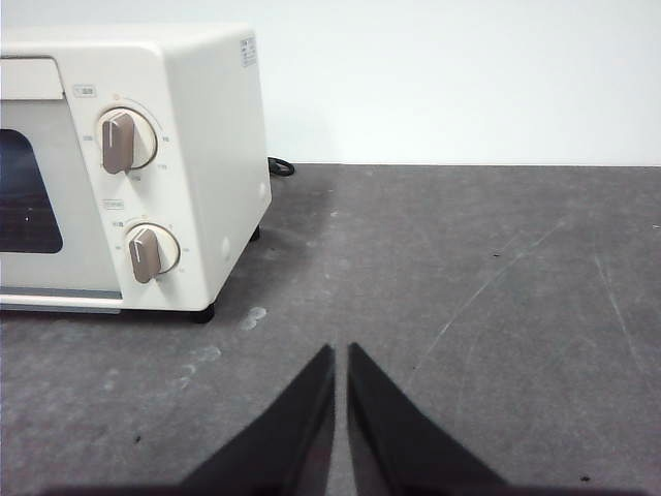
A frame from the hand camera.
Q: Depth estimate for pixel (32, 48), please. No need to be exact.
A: 26 cm
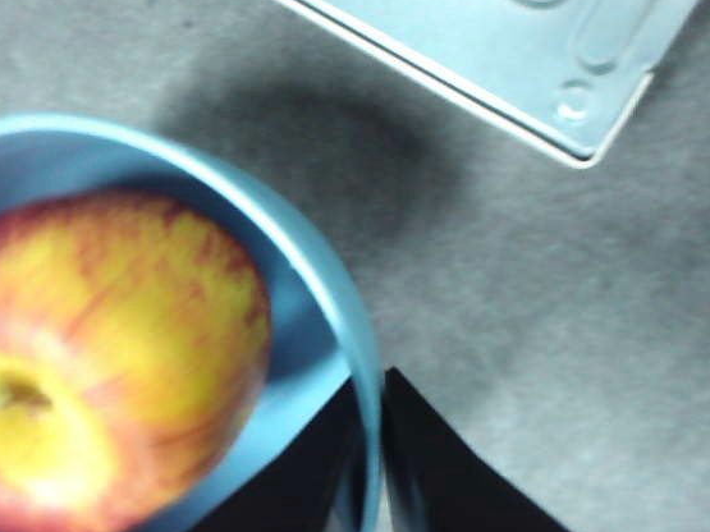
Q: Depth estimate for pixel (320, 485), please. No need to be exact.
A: 8 cm
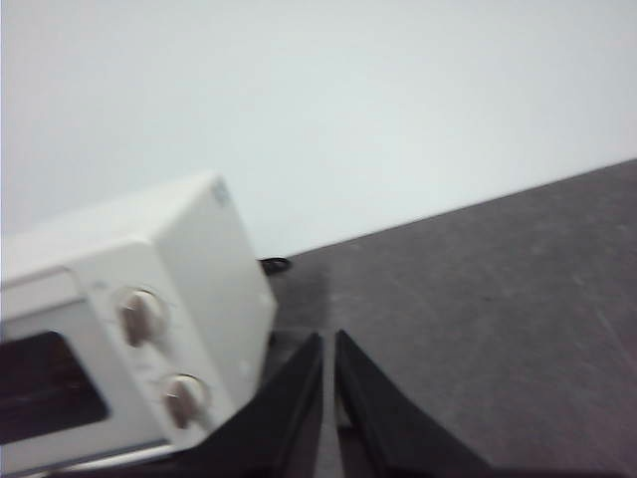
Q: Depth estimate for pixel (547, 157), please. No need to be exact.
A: 70 cm
